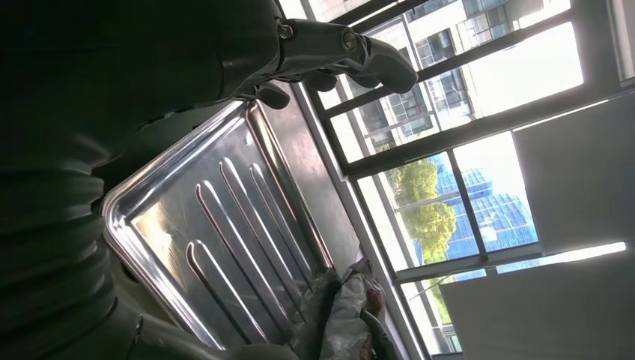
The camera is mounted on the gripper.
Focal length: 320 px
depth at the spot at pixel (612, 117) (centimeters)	188.6
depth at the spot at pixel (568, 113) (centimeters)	195.3
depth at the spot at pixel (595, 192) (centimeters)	197.3
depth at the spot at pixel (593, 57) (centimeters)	185.6
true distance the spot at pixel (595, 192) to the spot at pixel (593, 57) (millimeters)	805
